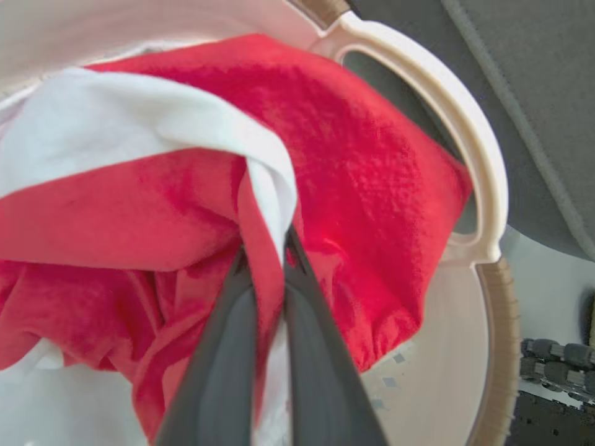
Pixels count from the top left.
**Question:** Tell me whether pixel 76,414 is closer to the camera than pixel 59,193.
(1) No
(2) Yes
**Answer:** 1

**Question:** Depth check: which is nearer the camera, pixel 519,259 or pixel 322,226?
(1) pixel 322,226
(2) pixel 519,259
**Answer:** 1

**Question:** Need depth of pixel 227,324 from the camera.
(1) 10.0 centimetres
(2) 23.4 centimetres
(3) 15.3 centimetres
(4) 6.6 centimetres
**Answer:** 4

